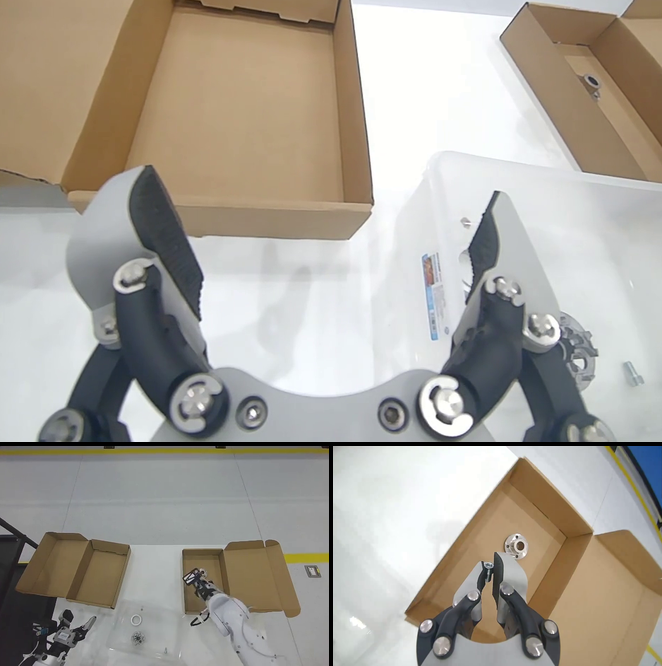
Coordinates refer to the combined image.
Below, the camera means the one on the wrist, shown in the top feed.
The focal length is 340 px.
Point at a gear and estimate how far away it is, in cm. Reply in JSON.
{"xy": [576, 351], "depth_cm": 24.1}
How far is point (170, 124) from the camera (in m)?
0.34
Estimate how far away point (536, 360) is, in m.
0.08
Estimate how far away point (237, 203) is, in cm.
23.5
